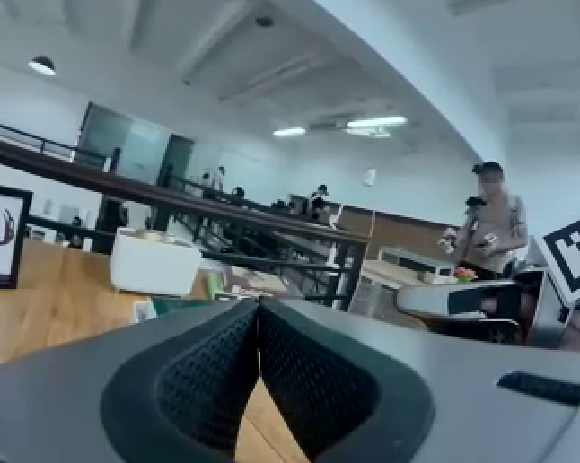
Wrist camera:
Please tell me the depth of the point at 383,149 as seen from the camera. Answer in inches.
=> Approximately 217.9 in.
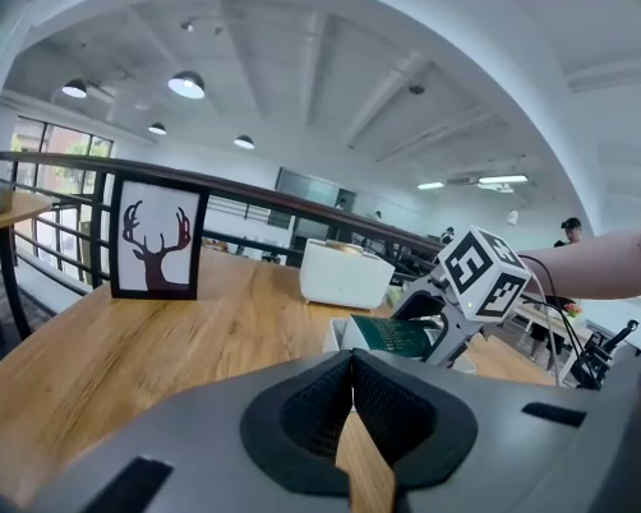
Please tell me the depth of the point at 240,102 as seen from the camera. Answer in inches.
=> Approximately 171.1 in.
